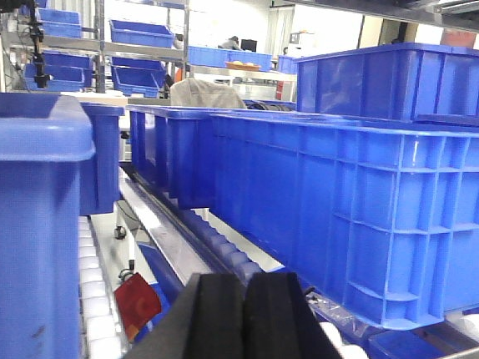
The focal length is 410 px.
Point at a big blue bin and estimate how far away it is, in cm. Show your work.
Position in the image: (99, 179)
Edge pixels: (100, 213), (102, 105)
Span in pixels = √((102 − 100)² + (213 − 105)²) = 108 px
True span ≈ 17.0 cm
Distance from the camera = focal length × true span ÷ span in pixels = 410 × 17.0 ÷ 108 = 64.5 cm
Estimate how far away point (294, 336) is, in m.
0.08
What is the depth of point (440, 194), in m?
0.34
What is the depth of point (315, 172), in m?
0.41
